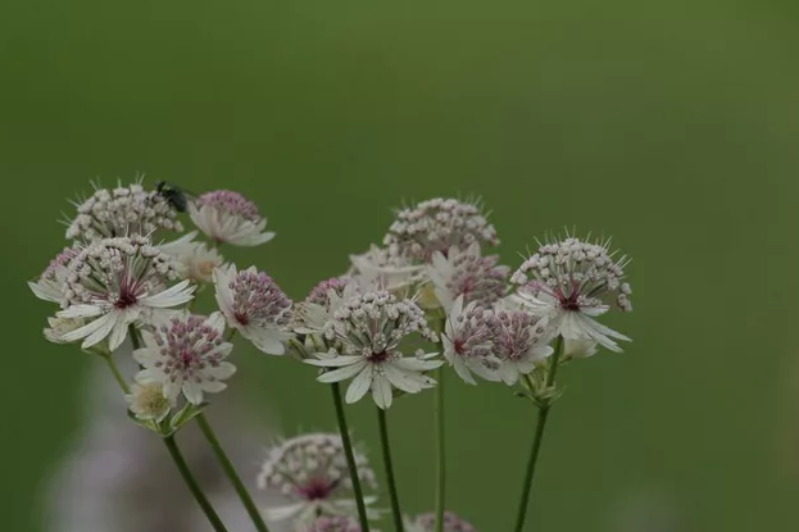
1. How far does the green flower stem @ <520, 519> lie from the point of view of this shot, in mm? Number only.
415
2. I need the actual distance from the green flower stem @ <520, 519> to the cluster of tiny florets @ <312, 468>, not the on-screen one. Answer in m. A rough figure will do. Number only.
0.07
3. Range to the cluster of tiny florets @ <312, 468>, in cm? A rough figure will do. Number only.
46
